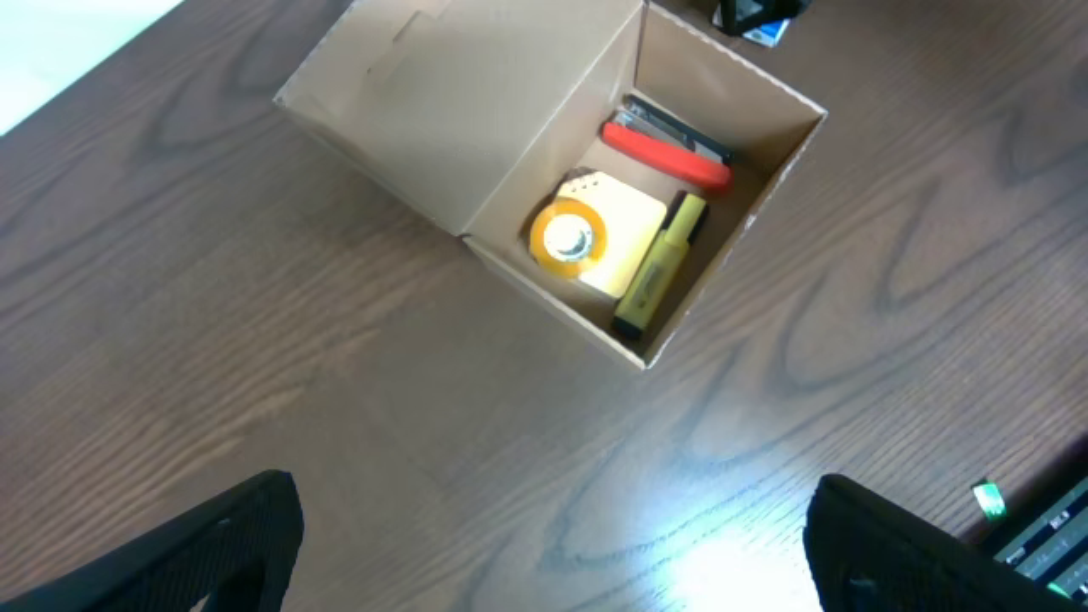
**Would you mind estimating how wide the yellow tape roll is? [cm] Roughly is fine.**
Roughly 6 cm

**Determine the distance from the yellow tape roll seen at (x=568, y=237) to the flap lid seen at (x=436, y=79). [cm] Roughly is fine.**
Roughly 14 cm

